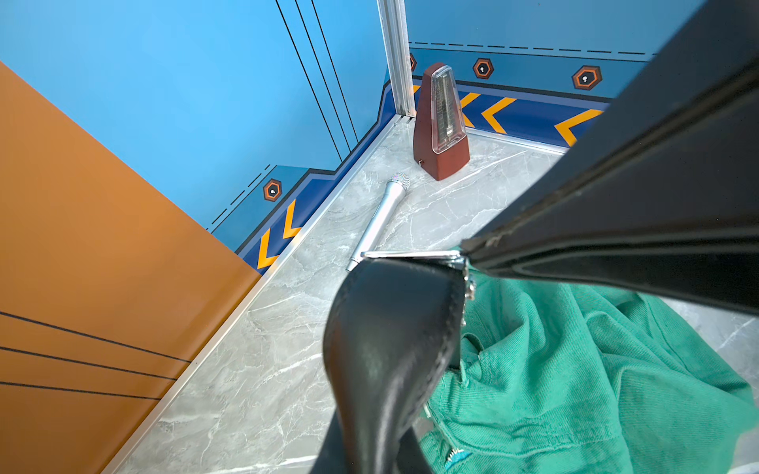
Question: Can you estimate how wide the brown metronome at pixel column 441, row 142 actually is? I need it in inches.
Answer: About 3.8 inches

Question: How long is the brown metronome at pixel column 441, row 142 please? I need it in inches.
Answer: About 8.1 inches

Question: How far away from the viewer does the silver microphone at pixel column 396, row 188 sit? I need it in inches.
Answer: About 22.1 inches

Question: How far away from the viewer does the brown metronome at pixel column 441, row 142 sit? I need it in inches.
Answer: About 21.5 inches

